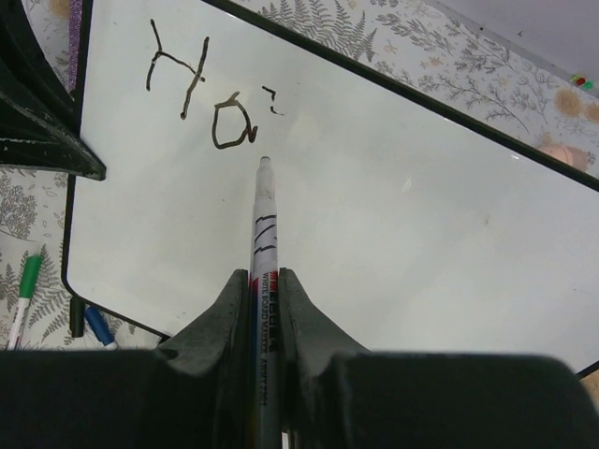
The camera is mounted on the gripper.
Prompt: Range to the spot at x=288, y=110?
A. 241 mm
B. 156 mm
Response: A.

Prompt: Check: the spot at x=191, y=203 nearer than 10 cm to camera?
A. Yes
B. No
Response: B.

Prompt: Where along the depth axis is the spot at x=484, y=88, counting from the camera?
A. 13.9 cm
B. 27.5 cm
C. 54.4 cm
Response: C.

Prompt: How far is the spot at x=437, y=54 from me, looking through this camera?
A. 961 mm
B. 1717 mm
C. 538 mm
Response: C.

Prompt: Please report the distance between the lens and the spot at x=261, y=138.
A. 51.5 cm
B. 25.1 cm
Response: B.

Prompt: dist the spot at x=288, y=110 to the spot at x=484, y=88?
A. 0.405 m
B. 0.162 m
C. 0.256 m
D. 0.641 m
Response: A.

